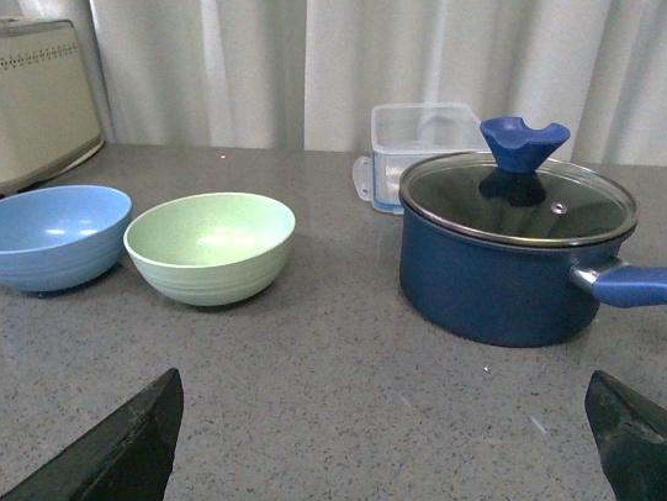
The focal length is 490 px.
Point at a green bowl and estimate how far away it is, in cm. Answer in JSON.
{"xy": [212, 248], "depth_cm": 44.3}
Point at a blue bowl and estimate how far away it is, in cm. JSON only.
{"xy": [40, 236], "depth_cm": 44.9}
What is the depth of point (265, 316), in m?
0.38
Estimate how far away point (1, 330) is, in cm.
36.7
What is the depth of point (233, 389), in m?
0.31
